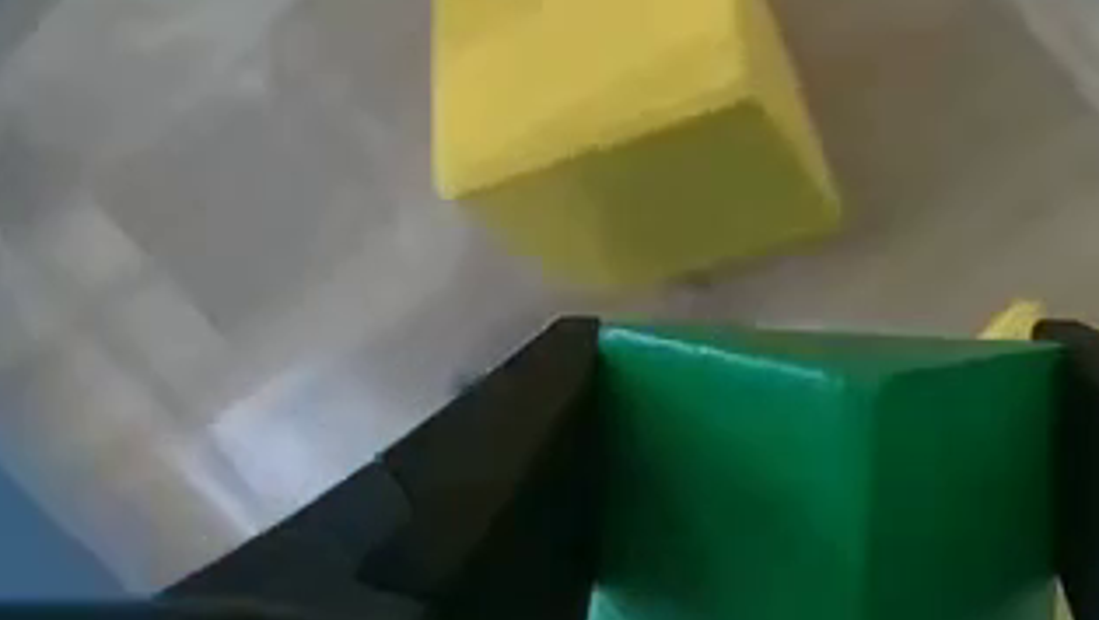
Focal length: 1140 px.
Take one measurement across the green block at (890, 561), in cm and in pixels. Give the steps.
Physical size ≈ 3.6 cm
Endpoints: (602, 551), (1050, 568)
Size in the image = sqrt((1050 - 602)^2 + (568 - 551)^2) = 448 px
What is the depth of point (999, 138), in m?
0.113
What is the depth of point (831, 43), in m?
0.112
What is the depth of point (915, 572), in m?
0.081
